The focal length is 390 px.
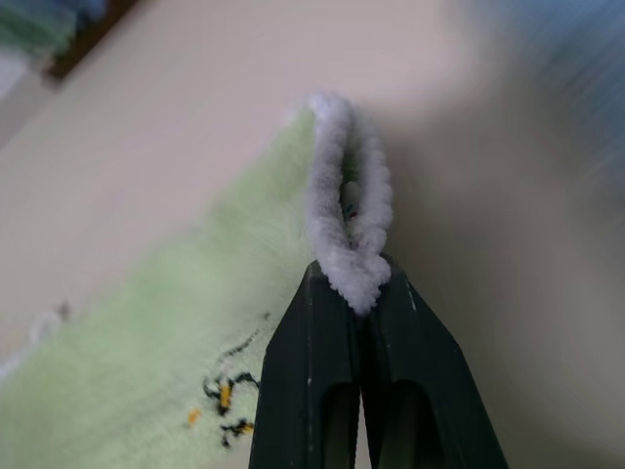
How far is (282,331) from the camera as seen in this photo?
0.222 ft

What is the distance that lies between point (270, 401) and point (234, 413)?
0.195 ft

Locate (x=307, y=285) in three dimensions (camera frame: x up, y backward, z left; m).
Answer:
(-0.010, -0.072, 0.000)

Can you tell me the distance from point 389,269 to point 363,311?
0.035 ft

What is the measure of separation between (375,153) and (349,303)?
0.049 m

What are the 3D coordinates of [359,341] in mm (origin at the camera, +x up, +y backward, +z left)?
(-19, -68, -9)

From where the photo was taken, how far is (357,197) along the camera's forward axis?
95mm

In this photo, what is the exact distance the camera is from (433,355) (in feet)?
0.205

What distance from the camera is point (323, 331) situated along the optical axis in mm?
64

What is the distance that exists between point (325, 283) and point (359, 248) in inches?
0.48

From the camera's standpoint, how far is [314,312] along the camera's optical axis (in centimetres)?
6.7

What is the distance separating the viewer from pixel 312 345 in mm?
62

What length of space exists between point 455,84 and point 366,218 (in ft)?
0.215

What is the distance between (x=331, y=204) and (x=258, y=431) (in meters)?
0.047

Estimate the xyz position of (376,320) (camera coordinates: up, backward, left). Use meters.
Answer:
(-0.015, -0.067, -0.012)

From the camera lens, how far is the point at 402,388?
2.37 inches

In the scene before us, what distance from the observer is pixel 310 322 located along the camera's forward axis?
0.216 feet

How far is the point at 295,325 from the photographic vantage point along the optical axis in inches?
2.64
